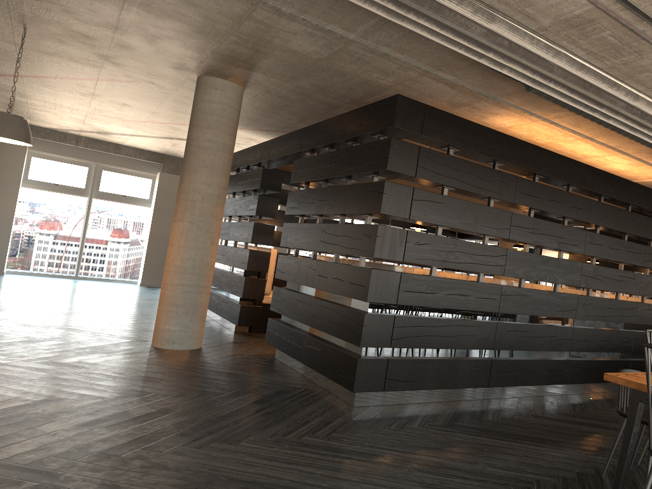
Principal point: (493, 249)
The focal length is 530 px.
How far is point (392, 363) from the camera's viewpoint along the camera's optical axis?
4.72 meters

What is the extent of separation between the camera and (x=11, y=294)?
8.29 metres

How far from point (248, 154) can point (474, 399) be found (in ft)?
17.6

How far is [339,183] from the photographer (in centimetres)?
588

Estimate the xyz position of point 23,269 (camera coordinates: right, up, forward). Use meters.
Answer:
(-10.00, -0.42, 11.27)

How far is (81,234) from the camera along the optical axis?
11865 millimetres

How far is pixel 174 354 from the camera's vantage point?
5.62 metres

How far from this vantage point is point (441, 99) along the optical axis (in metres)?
5.72

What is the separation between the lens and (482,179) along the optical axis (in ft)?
17.3

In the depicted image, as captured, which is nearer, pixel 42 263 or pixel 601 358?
pixel 601 358

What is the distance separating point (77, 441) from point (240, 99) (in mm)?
4369

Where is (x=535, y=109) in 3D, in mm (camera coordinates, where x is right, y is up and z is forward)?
(442, 1496, 5660)

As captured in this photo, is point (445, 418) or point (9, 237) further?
point (9, 237)

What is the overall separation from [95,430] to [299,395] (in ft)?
5.29

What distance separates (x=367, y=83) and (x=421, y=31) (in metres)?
2.41

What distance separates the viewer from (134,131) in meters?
10.0

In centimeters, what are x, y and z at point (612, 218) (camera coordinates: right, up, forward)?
(149, 40, 664)

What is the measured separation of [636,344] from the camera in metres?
7.09

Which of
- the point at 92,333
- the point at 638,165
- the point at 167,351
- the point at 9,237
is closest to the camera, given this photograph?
the point at 167,351

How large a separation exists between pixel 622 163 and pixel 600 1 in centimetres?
423

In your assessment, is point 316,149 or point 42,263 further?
point 42,263

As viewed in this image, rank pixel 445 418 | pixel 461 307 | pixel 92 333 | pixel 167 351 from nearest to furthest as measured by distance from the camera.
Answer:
1. pixel 445 418
2. pixel 461 307
3. pixel 167 351
4. pixel 92 333

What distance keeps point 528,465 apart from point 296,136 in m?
4.86
